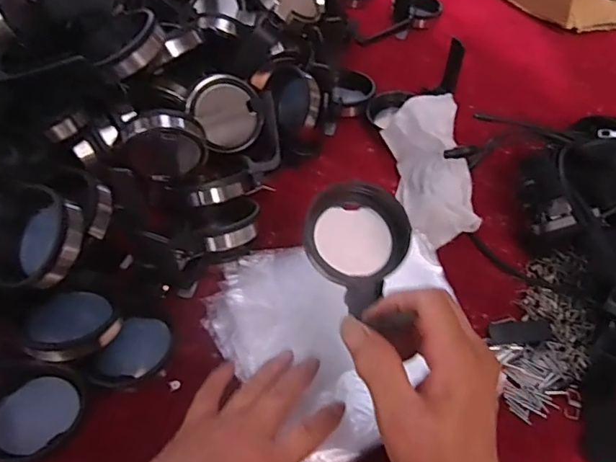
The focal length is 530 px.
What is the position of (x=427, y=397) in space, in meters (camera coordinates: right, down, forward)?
(0.061, 0.085, 0.261)

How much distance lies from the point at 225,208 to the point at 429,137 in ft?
0.683

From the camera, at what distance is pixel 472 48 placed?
2.337ft

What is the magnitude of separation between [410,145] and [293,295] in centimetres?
20.8

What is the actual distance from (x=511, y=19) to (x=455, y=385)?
65.7 cm

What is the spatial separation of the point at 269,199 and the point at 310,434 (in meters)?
0.250

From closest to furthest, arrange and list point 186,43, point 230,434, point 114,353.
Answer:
point 230,434, point 114,353, point 186,43

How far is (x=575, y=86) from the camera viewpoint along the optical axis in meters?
0.649

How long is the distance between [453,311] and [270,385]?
147 mm

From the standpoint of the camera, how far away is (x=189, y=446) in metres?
0.328

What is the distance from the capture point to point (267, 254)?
1.555ft

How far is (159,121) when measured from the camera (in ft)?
1.559

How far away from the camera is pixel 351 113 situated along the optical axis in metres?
0.613

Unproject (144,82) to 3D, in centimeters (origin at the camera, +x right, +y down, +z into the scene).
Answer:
(-15.1, -14.0, 52.9)

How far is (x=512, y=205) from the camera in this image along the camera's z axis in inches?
20.46

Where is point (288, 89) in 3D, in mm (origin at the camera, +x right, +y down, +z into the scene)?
(-17, -146, 557)

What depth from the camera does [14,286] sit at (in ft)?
1.269

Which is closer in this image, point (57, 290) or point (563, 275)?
point (57, 290)

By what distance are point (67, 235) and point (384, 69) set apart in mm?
443

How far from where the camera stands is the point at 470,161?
51.6 centimetres

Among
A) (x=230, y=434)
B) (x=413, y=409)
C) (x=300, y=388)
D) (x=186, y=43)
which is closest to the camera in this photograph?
(x=413, y=409)

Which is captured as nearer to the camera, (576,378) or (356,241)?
(576,378)

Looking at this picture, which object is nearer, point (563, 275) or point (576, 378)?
point (576, 378)
